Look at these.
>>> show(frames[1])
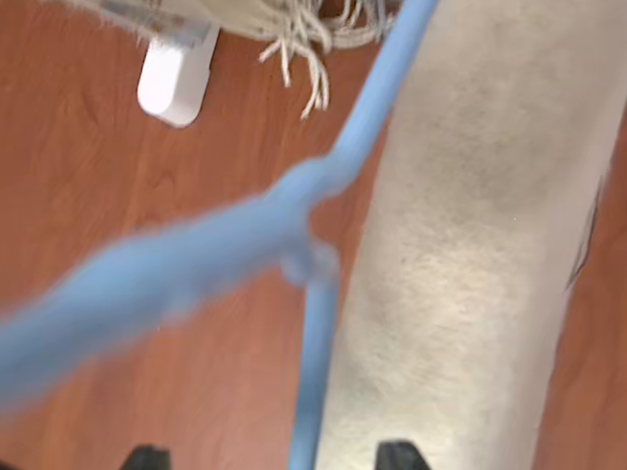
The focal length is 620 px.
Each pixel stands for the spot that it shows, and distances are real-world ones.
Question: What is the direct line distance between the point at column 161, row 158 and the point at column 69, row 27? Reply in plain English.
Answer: Estimated: 6.0 inches.

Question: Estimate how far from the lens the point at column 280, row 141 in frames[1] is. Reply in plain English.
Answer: It's about 18.4 inches away.

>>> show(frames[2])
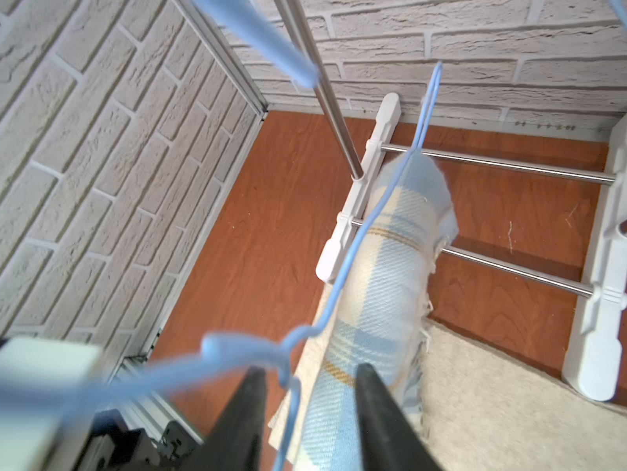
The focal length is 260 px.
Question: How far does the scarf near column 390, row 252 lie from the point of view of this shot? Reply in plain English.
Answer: Somewhere near 9.4 inches.

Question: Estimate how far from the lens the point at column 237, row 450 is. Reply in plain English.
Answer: About 2.4 inches.

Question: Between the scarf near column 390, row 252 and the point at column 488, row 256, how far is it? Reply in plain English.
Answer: roughly 11.2 inches

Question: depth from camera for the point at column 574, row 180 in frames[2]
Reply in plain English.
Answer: Close to 15.8 inches.

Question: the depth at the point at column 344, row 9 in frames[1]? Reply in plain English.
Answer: 17.6 inches.

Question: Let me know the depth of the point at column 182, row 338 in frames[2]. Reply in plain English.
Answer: About 24.4 inches from the camera.

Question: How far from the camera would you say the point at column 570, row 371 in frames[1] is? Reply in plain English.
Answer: Close to 16.1 inches.

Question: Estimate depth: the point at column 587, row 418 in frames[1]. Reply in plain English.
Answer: 16.0 inches from the camera.

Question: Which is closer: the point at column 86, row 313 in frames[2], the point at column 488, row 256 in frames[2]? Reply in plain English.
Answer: That's the point at column 488, row 256 in frames[2].

